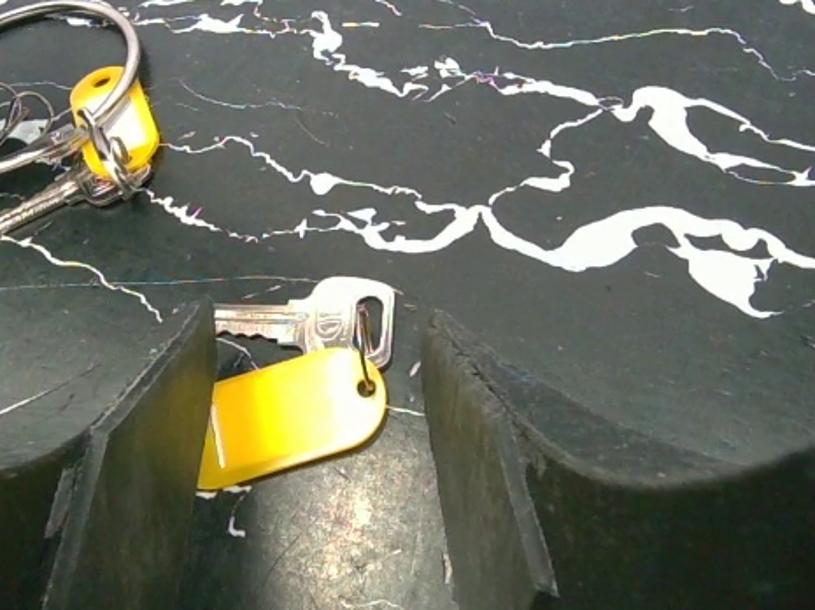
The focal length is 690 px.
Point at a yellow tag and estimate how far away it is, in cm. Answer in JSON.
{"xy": [293, 412], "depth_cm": 14.4}
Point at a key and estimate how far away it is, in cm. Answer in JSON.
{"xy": [318, 321], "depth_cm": 15.7}
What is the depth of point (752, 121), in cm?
17.4
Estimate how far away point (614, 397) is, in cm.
14.0
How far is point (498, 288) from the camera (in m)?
0.16
